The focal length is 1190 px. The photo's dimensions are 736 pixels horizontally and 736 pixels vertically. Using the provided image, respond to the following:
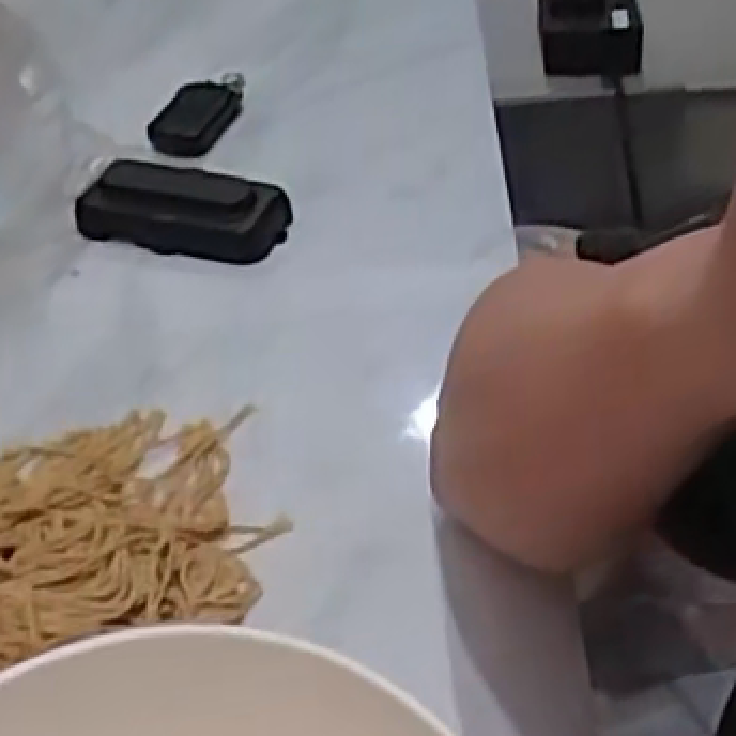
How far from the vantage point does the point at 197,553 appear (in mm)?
468

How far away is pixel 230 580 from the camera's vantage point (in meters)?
0.463

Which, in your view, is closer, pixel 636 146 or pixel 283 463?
pixel 283 463

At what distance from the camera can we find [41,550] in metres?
0.441

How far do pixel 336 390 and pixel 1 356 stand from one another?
0.174m

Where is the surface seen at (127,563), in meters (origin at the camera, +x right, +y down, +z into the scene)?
(-0.089, 0.073, 0.448)

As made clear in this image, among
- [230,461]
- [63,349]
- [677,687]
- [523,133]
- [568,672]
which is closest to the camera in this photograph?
[568,672]

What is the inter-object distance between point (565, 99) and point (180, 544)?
486 millimetres

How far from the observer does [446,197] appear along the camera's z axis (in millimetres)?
649

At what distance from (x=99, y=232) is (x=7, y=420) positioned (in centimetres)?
11.1

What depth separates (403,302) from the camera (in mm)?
597

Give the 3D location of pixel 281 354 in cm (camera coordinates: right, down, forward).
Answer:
(-4.1, -0.7, 57.0)

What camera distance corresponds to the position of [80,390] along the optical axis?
1.916 ft

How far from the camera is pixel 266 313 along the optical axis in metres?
0.595

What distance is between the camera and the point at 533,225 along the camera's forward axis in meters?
0.884

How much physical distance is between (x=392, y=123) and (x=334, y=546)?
0.990 feet

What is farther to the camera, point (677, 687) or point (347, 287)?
point (677, 687)

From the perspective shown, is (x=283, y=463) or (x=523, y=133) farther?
(x=523, y=133)

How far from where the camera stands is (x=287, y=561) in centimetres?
47.2

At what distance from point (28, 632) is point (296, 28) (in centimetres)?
48.6

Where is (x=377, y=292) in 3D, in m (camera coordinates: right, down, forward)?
(0.005, -0.038, 0.603)

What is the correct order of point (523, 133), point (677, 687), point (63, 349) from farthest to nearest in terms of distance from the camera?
point (677, 687)
point (523, 133)
point (63, 349)

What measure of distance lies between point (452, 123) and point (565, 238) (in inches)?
9.05
